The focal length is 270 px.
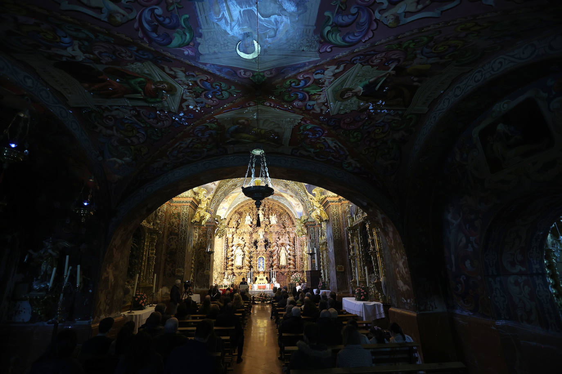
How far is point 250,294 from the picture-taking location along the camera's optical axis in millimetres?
17188

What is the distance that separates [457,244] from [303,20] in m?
5.26

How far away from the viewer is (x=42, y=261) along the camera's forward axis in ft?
18.1

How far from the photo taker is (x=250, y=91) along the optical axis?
4816mm

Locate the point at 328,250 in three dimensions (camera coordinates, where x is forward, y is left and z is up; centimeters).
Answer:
(1289, -225, -303)

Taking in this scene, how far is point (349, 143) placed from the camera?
607cm

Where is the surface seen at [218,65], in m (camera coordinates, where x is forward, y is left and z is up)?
(4.19, 0.97, 1.88)

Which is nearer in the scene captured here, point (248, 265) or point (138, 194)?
point (138, 194)

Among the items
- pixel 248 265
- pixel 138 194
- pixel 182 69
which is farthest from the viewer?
pixel 248 265

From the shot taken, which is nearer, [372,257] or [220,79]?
[220,79]

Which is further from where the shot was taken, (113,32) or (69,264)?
(69,264)

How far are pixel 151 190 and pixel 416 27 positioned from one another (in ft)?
19.9

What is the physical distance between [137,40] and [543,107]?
566cm

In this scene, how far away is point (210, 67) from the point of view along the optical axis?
4.20 meters

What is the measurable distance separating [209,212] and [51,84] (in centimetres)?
977

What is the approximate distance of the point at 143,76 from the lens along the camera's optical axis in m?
4.25

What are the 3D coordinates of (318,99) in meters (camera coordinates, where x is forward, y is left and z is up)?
(5.00, -0.70, 1.63)

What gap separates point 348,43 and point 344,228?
362 inches

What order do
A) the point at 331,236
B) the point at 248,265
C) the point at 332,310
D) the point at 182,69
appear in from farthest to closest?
the point at 248,265 → the point at 331,236 → the point at 332,310 → the point at 182,69

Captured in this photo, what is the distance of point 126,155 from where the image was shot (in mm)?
5855

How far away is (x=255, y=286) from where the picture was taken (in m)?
18.5

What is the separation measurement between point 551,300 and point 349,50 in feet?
16.2

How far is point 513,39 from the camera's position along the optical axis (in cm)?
355
